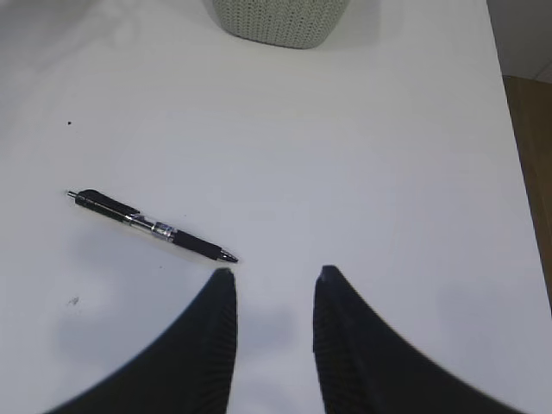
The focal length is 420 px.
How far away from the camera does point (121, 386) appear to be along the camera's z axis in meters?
0.066

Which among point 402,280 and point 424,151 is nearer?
point 402,280

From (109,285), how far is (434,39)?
1.451 feet

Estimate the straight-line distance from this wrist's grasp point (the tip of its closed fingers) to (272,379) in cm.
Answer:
21.9

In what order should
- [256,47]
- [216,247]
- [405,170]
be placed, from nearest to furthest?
[216,247]
[405,170]
[256,47]

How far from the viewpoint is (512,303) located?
1.206ft

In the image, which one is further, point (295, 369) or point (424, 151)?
point (424, 151)

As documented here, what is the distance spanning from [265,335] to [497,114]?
347mm

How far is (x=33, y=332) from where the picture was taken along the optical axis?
298 millimetres

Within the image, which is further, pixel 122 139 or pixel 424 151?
pixel 424 151

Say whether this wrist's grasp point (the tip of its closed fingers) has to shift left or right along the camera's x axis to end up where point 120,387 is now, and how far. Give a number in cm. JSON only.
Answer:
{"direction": "left", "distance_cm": 2.3}

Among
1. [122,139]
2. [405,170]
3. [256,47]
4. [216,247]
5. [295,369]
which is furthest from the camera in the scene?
[256,47]

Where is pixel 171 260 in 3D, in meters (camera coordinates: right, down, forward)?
(-0.084, 0.055, 0.337)

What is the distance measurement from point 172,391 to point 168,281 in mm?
276

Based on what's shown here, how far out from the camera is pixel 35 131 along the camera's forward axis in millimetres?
369

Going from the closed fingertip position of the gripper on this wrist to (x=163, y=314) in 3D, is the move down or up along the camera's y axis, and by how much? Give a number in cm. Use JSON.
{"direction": "down", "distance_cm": 6.7}

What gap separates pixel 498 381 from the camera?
335 mm

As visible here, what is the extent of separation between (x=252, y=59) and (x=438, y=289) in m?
0.289

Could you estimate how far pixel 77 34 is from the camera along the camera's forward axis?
42.5cm

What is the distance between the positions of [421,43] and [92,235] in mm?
410

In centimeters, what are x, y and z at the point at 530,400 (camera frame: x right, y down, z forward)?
(19.8, 16.4, 33.3)

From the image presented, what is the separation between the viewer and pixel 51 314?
30.6 centimetres

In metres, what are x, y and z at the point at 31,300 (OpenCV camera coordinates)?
(-0.177, 0.079, 0.308)

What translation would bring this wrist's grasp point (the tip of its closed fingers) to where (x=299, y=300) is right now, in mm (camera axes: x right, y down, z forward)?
(19, 62, 218)

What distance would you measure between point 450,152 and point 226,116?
0.751ft

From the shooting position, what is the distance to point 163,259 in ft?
1.102

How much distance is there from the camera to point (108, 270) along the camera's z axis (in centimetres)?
32.5
